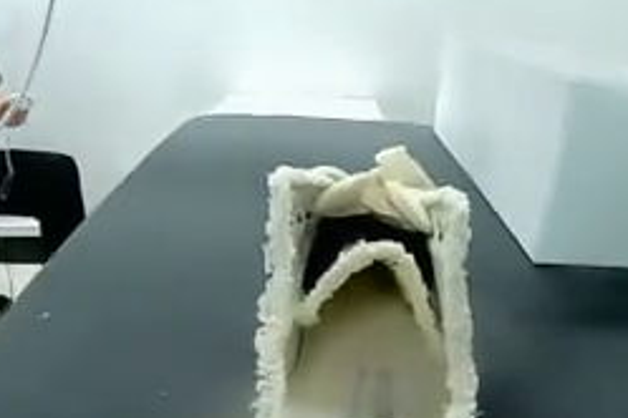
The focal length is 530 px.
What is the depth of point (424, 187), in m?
0.27
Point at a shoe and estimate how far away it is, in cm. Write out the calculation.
Pixel: (361, 376)
Edges: (255, 377), (477, 377)
Size in pixels = 477 - 255 = 222 px
True size: about 7.8 cm
Distance = focal length * true size / size in pixels = 530 * 7.8 / 222 = 18.6 cm
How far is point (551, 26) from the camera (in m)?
1.36
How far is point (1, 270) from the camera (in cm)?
165.1
